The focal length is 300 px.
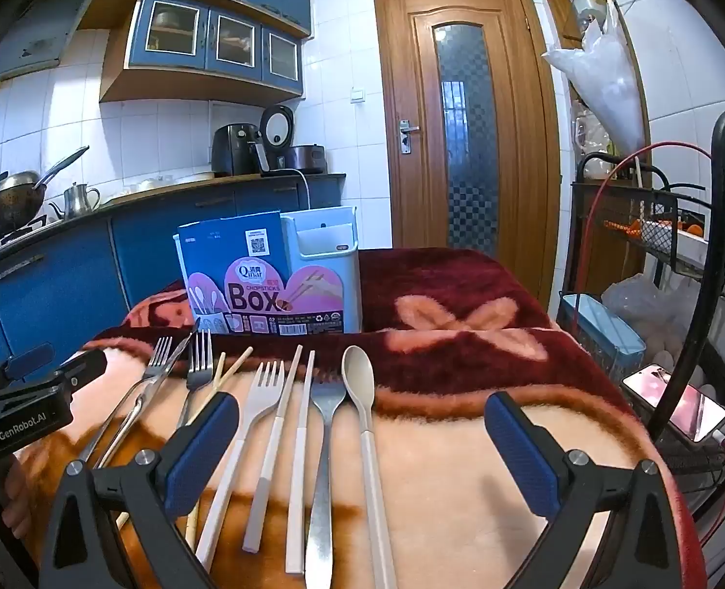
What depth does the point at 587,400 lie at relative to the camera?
15.3 cm

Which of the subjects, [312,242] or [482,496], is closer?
[482,496]

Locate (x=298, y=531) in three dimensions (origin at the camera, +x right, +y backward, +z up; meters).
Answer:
(-0.027, -0.095, -0.100)

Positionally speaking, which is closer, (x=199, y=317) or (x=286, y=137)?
(x=199, y=317)

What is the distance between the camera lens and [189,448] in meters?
0.064

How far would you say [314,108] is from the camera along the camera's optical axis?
148.1 centimetres

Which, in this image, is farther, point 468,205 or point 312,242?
point 468,205

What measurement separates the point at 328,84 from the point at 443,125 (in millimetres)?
707

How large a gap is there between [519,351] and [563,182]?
53.05 inches

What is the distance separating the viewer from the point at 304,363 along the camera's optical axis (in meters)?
0.230

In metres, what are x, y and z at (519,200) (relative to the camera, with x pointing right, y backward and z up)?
(0.752, -1.247, 0.462)

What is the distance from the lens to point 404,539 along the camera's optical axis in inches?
3.69

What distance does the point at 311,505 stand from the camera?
0.373 feet

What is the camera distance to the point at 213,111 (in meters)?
1.230

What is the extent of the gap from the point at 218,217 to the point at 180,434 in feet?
3.178

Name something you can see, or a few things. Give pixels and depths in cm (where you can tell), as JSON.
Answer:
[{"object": "cream spoon", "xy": [364, 400], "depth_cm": 17.8}, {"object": "phone", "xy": [695, 410]}, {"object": "black wire rack", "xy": [651, 244]}, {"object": "cream fork", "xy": [261, 394], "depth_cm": 19.3}, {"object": "steel spoon", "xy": [326, 438], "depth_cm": 15.4}]

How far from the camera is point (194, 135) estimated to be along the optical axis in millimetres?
1180

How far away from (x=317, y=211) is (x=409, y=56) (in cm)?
145.1
